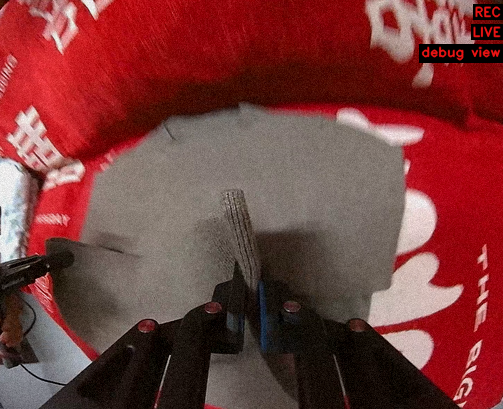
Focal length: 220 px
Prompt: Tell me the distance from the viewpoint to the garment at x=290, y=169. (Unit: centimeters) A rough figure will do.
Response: 21

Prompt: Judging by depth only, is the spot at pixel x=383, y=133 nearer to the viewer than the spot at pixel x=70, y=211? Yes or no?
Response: yes

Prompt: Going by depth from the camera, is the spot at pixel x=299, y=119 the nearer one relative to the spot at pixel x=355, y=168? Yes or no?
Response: no

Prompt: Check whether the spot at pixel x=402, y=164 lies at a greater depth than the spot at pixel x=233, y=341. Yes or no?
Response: yes

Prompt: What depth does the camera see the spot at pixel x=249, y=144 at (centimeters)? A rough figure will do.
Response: 24

